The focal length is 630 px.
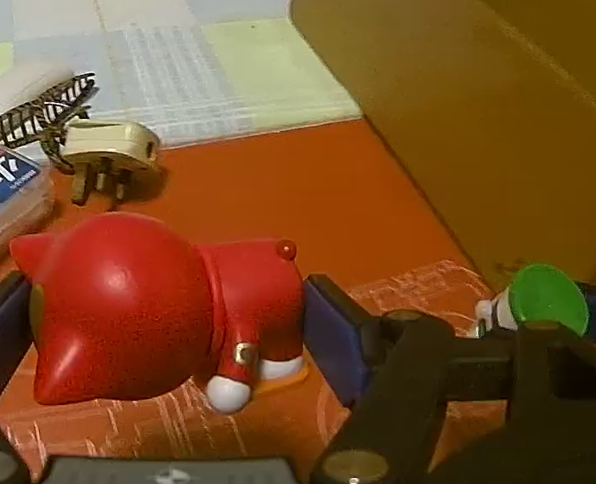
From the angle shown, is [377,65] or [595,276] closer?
[595,276]

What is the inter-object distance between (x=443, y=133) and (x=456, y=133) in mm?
13

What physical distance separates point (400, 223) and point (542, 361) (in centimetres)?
28.9

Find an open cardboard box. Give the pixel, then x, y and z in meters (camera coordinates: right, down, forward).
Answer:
(528, 67), at (0.111, -0.076, 0.278)

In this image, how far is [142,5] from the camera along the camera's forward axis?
48.9cm

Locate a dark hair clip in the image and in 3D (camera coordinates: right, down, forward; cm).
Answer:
(39,118), at (-15.6, -7.3, 35.7)

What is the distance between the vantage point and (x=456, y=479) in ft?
0.212

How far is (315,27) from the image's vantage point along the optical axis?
1.550 ft

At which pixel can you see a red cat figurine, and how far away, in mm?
(154, 305), 127 mm

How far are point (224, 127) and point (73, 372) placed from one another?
0.977 ft

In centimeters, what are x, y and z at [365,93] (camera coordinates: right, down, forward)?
(4.8, -10.0, 42.8)

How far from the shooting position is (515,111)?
294mm

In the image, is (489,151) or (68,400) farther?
(489,151)

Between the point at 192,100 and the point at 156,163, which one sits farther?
the point at 192,100

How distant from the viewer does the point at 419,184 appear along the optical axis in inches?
15.48

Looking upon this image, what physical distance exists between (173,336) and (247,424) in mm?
158

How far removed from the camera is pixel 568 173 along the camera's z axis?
0.273m

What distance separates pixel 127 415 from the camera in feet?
0.871

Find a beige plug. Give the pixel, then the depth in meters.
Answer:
[111,156], 0.324 meters

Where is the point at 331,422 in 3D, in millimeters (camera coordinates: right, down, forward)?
(17, 83, 283)

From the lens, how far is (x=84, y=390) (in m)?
0.124
